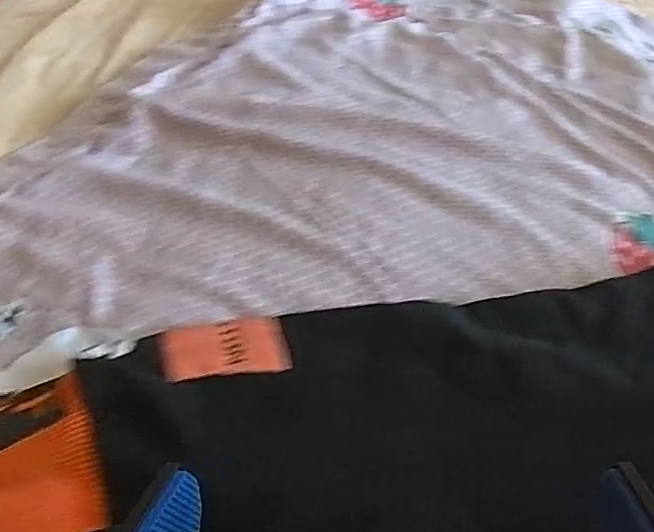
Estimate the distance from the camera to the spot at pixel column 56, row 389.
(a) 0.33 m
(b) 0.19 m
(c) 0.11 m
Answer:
(b)
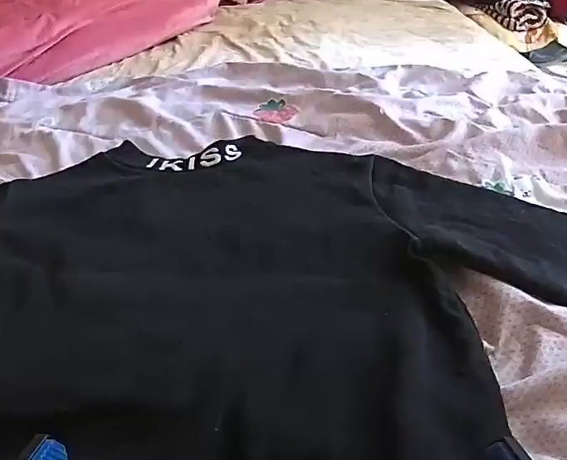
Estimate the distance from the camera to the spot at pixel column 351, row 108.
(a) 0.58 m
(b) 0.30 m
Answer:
(a)
